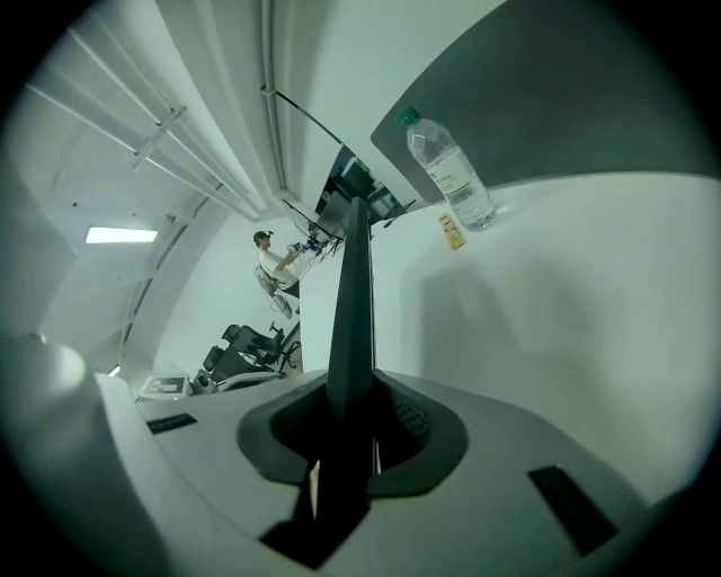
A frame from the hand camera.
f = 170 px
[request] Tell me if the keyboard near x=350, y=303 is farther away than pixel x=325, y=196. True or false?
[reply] false
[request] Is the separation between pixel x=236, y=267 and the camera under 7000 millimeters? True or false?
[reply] true
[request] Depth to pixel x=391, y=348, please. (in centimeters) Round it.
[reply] 25 centimeters
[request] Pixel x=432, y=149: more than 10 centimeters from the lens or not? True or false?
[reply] true
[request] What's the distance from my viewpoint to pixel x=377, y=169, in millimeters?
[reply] 837 millimeters
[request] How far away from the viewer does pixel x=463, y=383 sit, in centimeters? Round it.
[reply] 14 centimeters
